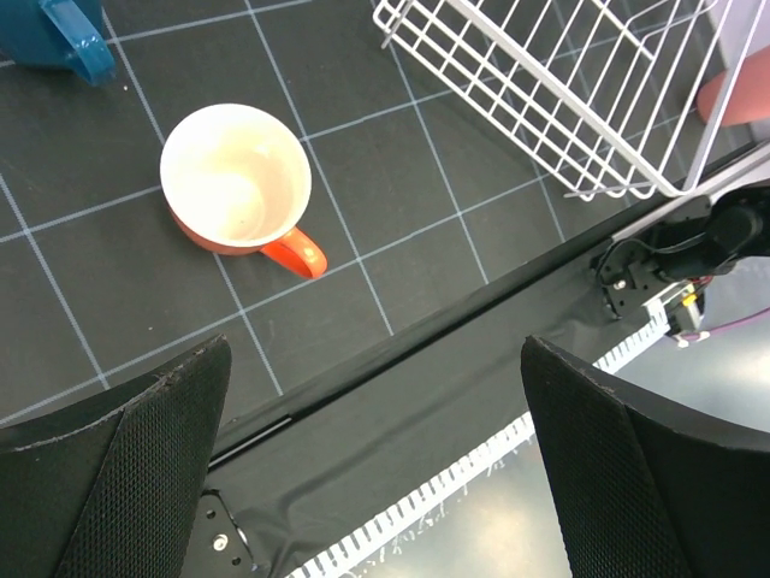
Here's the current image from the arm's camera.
(1) In a mirrored copy of the camera image, which side of the orange mug at (236,174) would the blue cup at (43,33) appear on: right or left?
Solution: right
(2) To get the orange mug at (236,174) sliding away from the blue cup at (43,33), which side of it do I hit, right or left, camera view?
Solution: left
(3) When a scanner sweeps this picture from top to bottom, does it reach the blue cup at (43,33) earlier than the orange mug at (236,174)?
Solution: yes
(4) Which of the orange mug at (236,174) or the blue cup at (43,33) sits with a smaller gap to the image's lower border?
Solution: the orange mug
